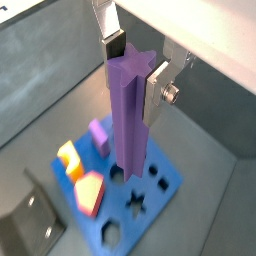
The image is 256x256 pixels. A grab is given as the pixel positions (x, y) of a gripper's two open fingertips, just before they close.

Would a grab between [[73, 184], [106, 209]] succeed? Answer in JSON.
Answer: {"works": true}

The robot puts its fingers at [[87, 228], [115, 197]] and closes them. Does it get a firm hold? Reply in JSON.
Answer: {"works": false, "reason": "slips"}

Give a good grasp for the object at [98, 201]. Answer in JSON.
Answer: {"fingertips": [[75, 209], [107, 179]]}

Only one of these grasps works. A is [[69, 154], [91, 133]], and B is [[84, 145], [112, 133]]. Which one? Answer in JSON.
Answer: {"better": "B", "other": "finger_hits_object"}

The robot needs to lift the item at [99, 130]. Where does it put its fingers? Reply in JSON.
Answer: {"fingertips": [[88, 151], [111, 132]]}

